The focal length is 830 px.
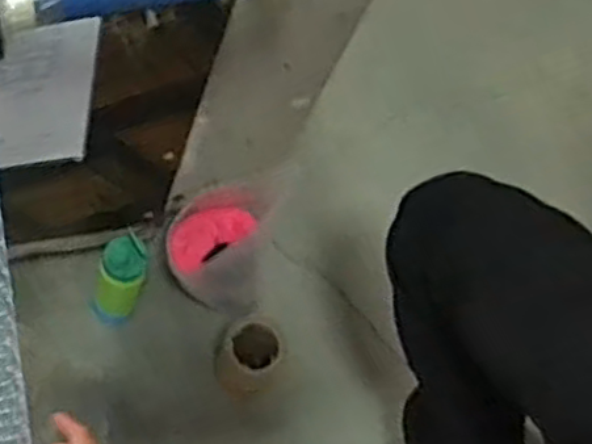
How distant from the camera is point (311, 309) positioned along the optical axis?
1.447 metres

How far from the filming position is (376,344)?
1.505 m

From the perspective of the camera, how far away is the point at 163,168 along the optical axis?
1133mm

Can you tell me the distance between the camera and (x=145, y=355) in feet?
4.461

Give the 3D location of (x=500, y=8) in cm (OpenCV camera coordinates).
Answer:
(39.7, -44.1, 194.8)

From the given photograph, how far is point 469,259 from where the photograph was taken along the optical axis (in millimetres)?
937

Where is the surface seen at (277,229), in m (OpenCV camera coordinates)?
(-0.042, 0.014, 1.528)

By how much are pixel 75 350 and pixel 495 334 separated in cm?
71.7

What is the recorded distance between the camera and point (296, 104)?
1141 mm

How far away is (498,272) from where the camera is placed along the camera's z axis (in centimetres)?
92.7

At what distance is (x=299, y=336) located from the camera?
1.434 m

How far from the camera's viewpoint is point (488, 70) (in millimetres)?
1991

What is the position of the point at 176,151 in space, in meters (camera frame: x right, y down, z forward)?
(-0.162, -0.094, 1.113)

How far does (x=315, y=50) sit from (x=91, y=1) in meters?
0.433

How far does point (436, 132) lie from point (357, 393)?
1.734 feet

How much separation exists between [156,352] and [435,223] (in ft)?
1.953
